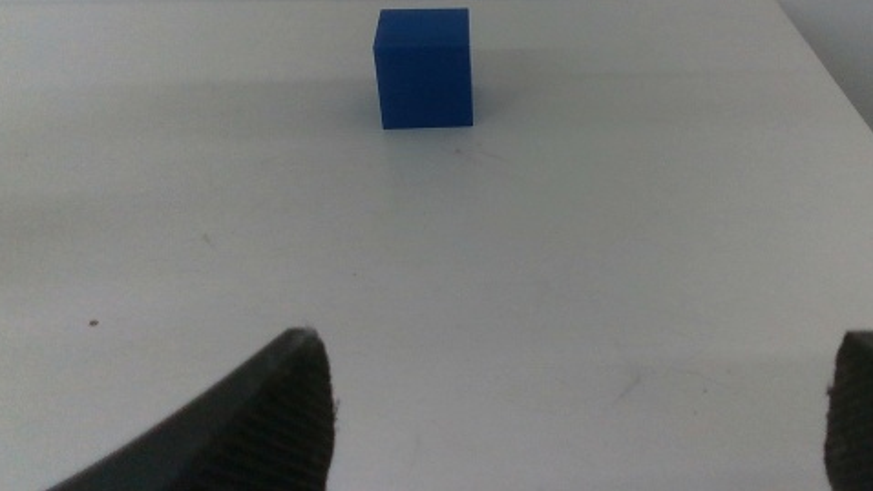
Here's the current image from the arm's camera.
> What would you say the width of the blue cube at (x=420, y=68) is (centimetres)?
~5.1cm
